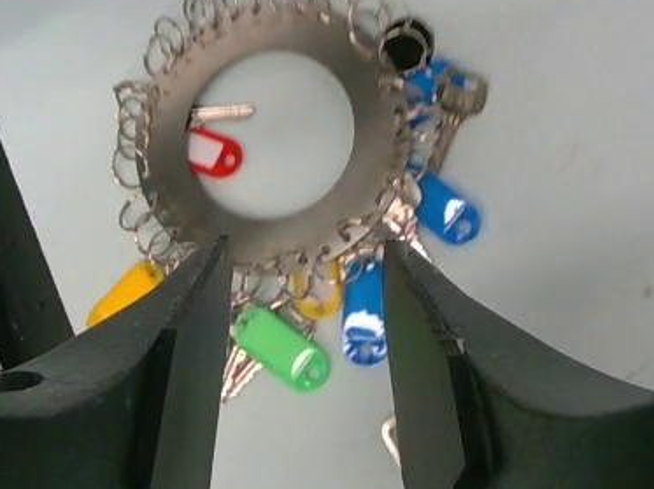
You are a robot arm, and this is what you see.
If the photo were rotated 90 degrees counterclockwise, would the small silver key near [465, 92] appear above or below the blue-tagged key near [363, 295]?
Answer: Above.
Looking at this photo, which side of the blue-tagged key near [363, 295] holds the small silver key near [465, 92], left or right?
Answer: Right.
